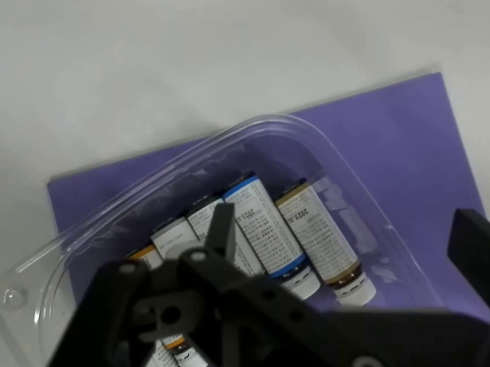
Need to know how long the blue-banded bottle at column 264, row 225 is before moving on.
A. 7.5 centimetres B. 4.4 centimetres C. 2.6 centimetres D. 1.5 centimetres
A. 7.5 centimetres
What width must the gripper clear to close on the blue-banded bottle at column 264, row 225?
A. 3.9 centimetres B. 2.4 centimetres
B. 2.4 centimetres
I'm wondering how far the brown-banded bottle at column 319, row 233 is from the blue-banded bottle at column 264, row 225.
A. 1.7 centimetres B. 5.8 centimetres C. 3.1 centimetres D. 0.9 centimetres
C. 3.1 centimetres
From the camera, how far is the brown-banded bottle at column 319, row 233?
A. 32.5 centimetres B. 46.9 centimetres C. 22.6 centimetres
C. 22.6 centimetres
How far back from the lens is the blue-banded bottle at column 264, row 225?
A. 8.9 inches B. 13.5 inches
A. 8.9 inches
